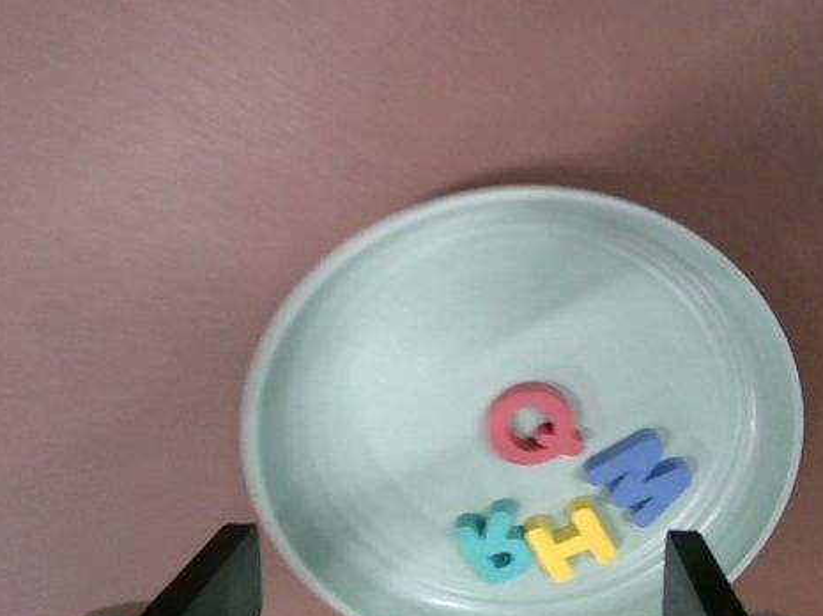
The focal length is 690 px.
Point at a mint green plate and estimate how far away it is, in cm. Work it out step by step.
Location: (377, 300)
Endpoints: (241, 427), (802, 427)
Span in the image = 802 − 241 = 561 px
Real span ≈ 19.8 cm
Depth = focal length × real span / span in the image = 690 × 19.8 / 561 = 24.4 cm
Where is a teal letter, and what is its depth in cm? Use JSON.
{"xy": [494, 544], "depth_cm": 28.1}
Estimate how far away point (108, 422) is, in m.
0.27
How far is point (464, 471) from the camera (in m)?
0.28
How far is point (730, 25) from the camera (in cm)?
22.2
